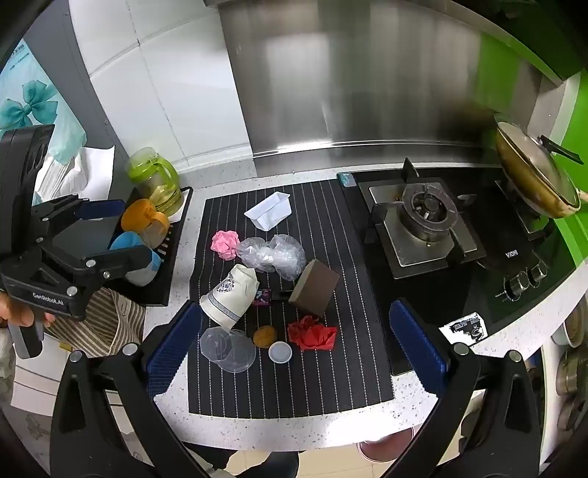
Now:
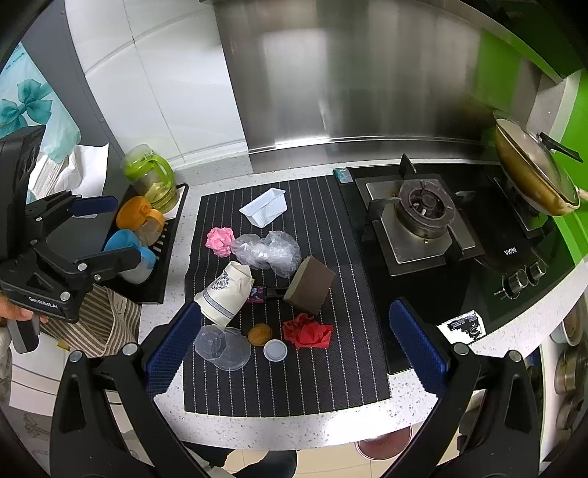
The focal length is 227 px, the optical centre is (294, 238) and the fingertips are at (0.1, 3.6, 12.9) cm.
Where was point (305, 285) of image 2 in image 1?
[310, 287]
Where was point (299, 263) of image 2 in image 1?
[304, 266]
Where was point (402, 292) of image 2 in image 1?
[403, 293]
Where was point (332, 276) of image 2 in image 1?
[336, 279]
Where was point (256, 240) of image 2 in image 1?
[261, 243]
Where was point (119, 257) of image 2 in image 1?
[128, 256]
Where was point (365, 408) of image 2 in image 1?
[369, 409]
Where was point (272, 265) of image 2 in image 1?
[277, 268]
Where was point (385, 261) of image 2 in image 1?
[388, 264]
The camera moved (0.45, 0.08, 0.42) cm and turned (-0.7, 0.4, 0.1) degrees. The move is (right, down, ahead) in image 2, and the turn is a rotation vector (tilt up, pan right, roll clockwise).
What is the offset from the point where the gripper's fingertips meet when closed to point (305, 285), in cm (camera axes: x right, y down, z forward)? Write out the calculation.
Match in image 1: (310, 287)
Lens distortion: small
Corrected for the turn = (310, 287) rotated by (0.7, -0.4, -0.1) degrees = (308, 284)
Parallax in x = 308 - 305 = 3 px, too small to triangulate
Depth by eye: about 30.1 cm
Right of the camera = (x - centre x) * depth / focal length = (305 - 294) * 30.1 / 227 = 1.5 cm
Down from the camera = (y - centre y) * depth / focal length = (285 - 238) * 30.1 / 227 = 6.2 cm
Offset = (right, down, depth) - fingertips = (1.5, 6.2, 30.1) - (0.1, 3.6, 12.9) = (1.4, 2.6, 17.2) cm
Is that point where the fingertips would close? no
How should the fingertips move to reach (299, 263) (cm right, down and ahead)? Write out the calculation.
Match in image 1: (304, 266)
Lens distortion: small
Corrected for the turn = (304, 266) rotated by (0.7, -0.4, -0.1) degrees = (302, 263)
Parallax in x = 302 - 299 = 3 px, too small to triangulate
Depth by eye: about 35.0 cm
Right of the camera = (x - centre x) * depth / focal length = (299 - 294) * 35.0 / 227 = 0.8 cm
Down from the camera = (y - centre y) * depth / focal length = (263 - 238) * 35.0 / 227 = 3.9 cm
Offset = (right, down, depth) - fingertips = (0.8, 3.9, 35.0) - (0.1, 3.6, 12.9) = (0.7, 0.3, 22.1) cm
Is that point where the fingertips would close? no
